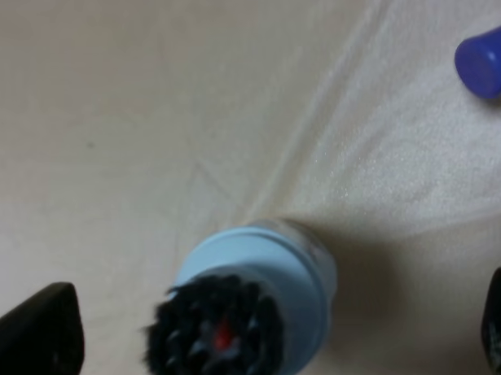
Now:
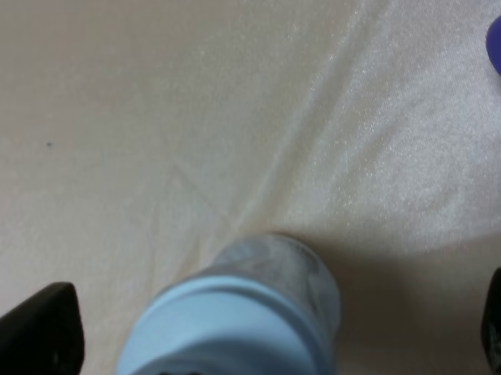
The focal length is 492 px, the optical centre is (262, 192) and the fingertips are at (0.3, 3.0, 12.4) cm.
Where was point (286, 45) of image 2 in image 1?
[292, 62]
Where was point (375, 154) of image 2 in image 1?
[367, 153]
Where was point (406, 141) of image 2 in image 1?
[394, 143]
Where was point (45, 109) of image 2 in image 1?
[84, 113]
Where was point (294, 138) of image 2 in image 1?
[298, 141]
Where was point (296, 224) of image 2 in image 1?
[300, 213]
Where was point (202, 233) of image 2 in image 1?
[220, 220]
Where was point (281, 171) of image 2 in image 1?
[287, 168]
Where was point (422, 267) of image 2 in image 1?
[407, 249]
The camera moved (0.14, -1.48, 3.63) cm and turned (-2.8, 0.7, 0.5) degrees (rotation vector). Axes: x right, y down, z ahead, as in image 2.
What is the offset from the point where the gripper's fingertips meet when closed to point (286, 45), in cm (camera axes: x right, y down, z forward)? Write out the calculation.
Same point in image 1: (292, 62)
Lens distortion: small
Corrected for the turn = (292, 62) rotated by (2.8, -0.7, -0.5) degrees = (285, 36)
Shift in y = 36 - 45 = -9 px, too small to triangulate
Estimated depth ≈ 20.5 cm
Right of the camera = (x - centre x) × depth / focal length = (286 - 262) × 20.5 / 492 = 1.0 cm
Down from the camera = (y - centre y) × depth / focal length = (45 - 192) × 20.5 / 492 = -6.1 cm
Offset = (right, down, depth) - fingertips = (1.0, -6.1, 20.5) - (0.3, 3.0, 12.4) = (0.7, -9.1, 8.1) cm
Between the fingers? no
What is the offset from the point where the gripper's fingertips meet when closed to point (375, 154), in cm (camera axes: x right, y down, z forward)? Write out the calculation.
Same point in image 1: (367, 153)
Lens distortion: small
Corrected for the turn = (367, 153) rotated by (2.8, -0.7, -0.5) degrees = (361, 128)
Shift in y = 128 - 154 = -26 px
Pixels from centre = 128 - 192 = -64 px
Depth = (focal length × move down - pixels from centre × move ahead) / shift = (492 × (-1.48) - (-64) × 3.63) / (-26) = (-728.16 - (-232.32)) / (-26) = -495.84 / (-26) = 19.1 cm
Right of the camera = (x - centre x) × depth / focal length = (375 - 262) × 19.1 / 492 = 4.4 cm
Down from the camera = (y - centre y) × depth / focal length = (154 - 192) × 19.1 / 492 = -1.5 cm
Offset = (right, down, depth) - fingertips = (4.4, -1.5, 19.1) - (0.3, 3.0, 12.4) = (4.1, -4.5, 6.7) cm
Between the fingers? no
